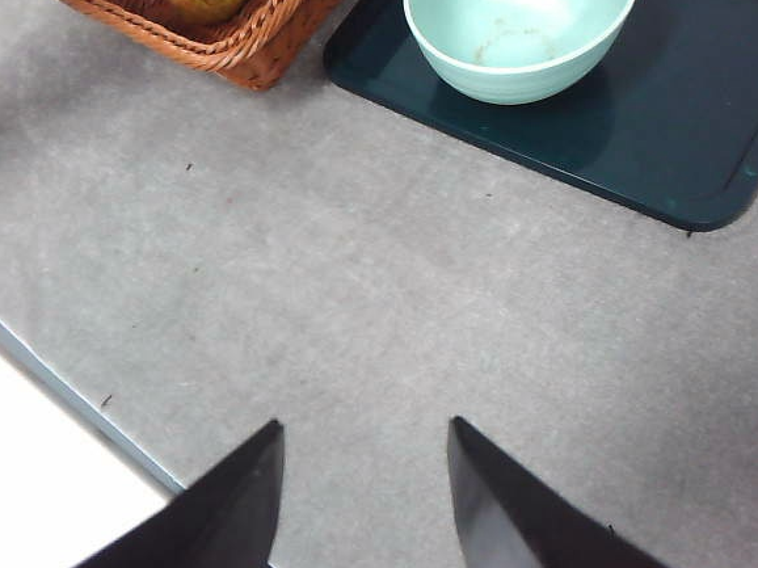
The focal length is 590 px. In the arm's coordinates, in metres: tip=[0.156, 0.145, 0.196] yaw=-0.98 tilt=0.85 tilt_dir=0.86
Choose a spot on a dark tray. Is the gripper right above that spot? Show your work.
Dark tray: pixel (662, 133)
Spot straight below the gripper: (468, 514)
Offset right in the picture ~ 0.117 m
Offset up in the picture ~ 0.191 m
Picture right, in the arm's axes = (cos(yaw), sin(yaw)) = (cos(-0.98), sin(-0.98)) = (0.557, -0.830)
Picture up, in the arm's axes = (-sin(yaw), cos(yaw)) = (0.830, 0.557)
Move = offset right * picture right + offset up * picture up = 0.117 * (0.557, -0.830) + 0.191 * (0.830, 0.557) = (0.224, 0.009) m
New position = tip + move = (0.156, 0.145) + (0.224, 0.009) = (0.380, 0.154) m
Length of the move = sqrt(0.224**2 + 0.009**2) = 0.224 m
Lined up (within 0.02 m)? 0.224 >= 0.02, so no
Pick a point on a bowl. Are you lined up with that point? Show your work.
Bowl: pixel (505, 42)
Spot straight below the gripper: (468, 514)
Offset right in the picture ~ 0.042 m
Offset up in the picture ~ 0.271 m
Picture right, in the arm's axes = (cos(yaw), sin(yaw)) = (cos(-0.98), sin(-0.98)) = (0.557, -0.830)
Picture up, in the arm's axes = (-sin(yaw), cos(yaw)) = (0.830, 0.557)
Move = offset right * picture right + offset up * picture up = 0.042 * (0.557, -0.830) + 0.271 * (0.830, 0.557) = (0.248, 0.116) m
New position = tip + move = (0.156, 0.145) + (0.248, 0.116) = (0.404, 0.261) m
Length of the move = sqrt(0.248**2 + 0.116**2) = 0.274 m
Lined up (within 0.02 m)? 0.274 >= 0.02, so no
